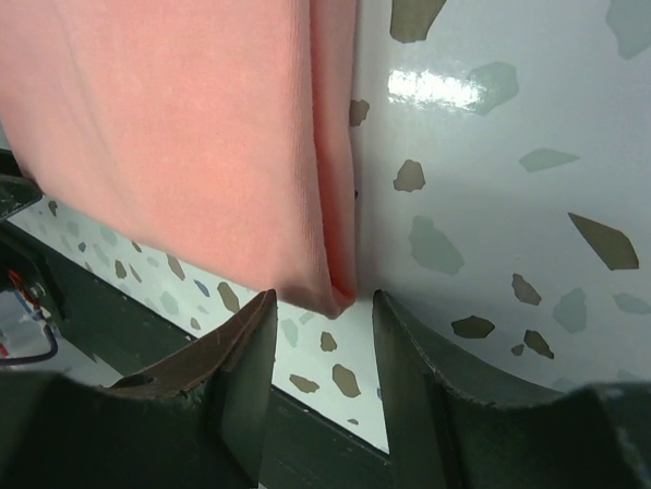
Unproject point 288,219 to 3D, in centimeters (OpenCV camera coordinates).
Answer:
(-1.1, -0.7, 12.8)

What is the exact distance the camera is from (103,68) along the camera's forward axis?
0.147 metres

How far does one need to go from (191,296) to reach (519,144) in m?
0.190

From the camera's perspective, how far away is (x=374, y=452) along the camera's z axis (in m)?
0.199

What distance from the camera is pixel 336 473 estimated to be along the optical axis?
0.745 ft

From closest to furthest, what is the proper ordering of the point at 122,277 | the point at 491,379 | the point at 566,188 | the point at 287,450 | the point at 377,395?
the point at 491,379, the point at 566,188, the point at 377,395, the point at 287,450, the point at 122,277

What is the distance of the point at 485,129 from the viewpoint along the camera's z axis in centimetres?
10.3

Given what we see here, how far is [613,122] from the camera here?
3.42 inches

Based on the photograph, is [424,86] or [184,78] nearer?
[424,86]

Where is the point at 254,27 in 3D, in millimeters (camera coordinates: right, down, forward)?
(-17, -52, 104)

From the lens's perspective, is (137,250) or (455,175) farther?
(137,250)

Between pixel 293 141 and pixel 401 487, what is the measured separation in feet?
0.284

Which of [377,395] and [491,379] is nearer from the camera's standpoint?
[491,379]

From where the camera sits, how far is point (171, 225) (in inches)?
6.54

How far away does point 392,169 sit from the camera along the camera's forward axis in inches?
4.86

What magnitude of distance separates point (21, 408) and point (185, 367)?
51mm

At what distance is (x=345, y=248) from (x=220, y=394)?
7.3 centimetres

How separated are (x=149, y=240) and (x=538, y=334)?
15.3 centimetres

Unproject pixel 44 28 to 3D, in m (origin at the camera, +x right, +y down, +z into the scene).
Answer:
(-0.112, -0.086, 0.171)

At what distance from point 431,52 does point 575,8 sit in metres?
0.030

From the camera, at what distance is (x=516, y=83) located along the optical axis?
0.309 feet

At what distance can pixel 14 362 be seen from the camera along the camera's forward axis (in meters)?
0.381

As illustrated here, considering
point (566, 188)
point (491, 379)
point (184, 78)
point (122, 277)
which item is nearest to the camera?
point (491, 379)
